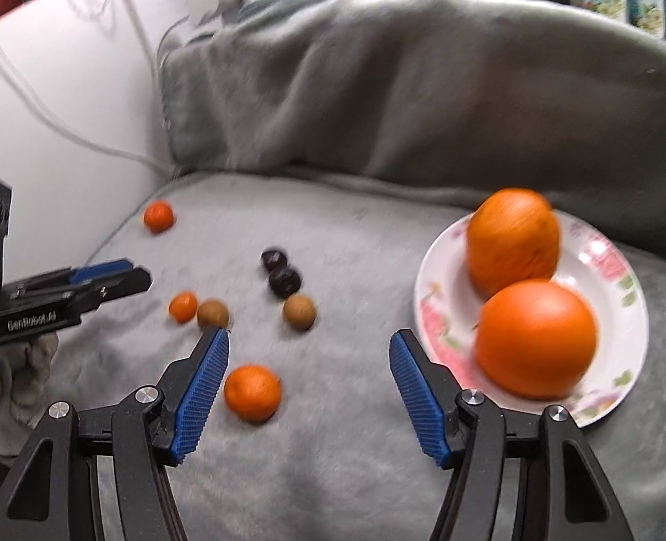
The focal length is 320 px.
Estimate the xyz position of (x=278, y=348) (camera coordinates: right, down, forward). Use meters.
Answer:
(-0.039, 0.056, 0.222)

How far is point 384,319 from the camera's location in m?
0.222

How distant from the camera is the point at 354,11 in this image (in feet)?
0.660

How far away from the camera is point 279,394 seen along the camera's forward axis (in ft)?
0.601

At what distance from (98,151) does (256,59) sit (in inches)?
10.72

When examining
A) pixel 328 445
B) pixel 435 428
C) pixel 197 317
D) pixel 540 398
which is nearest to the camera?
pixel 435 428

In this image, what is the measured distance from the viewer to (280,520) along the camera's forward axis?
135 mm

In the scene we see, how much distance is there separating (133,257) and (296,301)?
248 millimetres

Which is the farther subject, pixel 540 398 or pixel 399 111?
pixel 399 111

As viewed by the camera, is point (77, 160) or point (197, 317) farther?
point (77, 160)

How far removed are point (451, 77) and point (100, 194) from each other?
462 mm

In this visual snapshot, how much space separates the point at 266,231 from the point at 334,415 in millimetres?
198

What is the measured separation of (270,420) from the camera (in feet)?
0.601

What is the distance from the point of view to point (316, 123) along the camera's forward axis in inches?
11.54

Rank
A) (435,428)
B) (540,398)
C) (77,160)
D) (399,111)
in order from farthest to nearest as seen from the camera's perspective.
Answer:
(77,160) > (399,111) > (540,398) > (435,428)

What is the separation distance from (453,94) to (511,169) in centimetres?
8.4

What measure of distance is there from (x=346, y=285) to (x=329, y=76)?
18.6cm

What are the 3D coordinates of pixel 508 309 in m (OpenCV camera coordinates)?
(0.091, 0.021, 0.145)

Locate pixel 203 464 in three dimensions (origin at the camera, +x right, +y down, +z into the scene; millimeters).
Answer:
(-80, 127, 164)

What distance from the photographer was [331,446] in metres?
0.166

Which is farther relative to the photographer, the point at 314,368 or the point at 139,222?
the point at 139,222

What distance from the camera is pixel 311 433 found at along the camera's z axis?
17.4cm

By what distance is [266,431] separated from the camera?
178 mm
